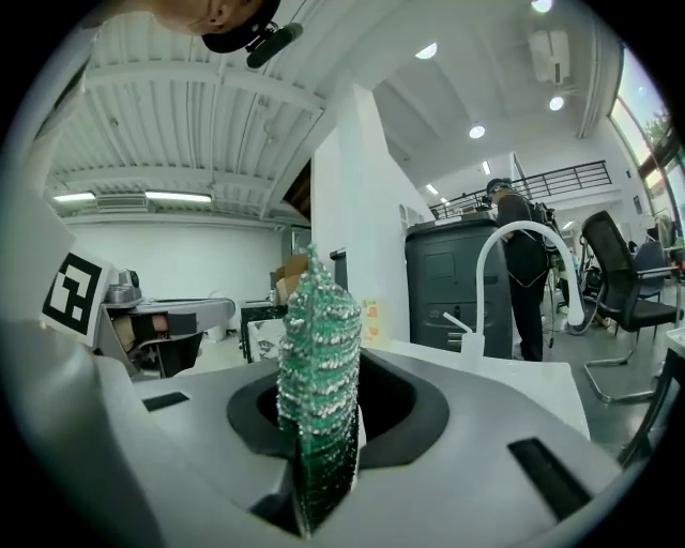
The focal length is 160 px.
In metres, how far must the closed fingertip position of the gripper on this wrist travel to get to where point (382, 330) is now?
0.478

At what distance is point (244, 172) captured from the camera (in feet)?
7.334

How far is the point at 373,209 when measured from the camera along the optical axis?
2.312 feet

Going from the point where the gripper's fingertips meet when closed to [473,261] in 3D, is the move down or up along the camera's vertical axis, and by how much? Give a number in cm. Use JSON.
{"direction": "up", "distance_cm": 8.9}

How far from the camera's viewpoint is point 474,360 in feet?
0.951

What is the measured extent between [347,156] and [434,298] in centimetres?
92.8

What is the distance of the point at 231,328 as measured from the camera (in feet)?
9.424

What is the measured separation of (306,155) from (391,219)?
1.761 meters

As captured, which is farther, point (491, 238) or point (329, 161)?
point (329, 161)

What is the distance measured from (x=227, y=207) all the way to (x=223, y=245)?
858 mm

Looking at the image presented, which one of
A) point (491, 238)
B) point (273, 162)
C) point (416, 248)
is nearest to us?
point (491, 238)

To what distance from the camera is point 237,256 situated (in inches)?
122.05

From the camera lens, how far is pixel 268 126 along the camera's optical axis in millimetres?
1483

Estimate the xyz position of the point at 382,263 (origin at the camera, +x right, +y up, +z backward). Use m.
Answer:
(0.173, 0.023, -0.702)

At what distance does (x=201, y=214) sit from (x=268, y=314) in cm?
298.5

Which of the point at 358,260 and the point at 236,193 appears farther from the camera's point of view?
the point at 236,193

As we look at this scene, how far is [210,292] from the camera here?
8.812 ft

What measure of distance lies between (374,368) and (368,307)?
48.9 cm

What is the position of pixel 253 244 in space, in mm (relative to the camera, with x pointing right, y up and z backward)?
(-2036, 552, -3340)

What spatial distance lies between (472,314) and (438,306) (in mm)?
175

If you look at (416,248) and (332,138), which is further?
(332,138)

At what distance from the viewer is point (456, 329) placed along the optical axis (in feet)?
2.248

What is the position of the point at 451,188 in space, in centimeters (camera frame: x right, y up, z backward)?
(363.4, 271.1, -453.7)

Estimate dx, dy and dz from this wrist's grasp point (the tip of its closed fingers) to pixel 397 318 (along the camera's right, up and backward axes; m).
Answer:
(0.269, -0.187, -0.637)

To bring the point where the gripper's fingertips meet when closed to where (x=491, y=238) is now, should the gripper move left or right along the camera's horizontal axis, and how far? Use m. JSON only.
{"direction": "right", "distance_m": 0.318}

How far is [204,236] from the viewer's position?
2715 millimetres

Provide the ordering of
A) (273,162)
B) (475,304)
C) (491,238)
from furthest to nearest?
(273,162) → (475,304) → (491,238)
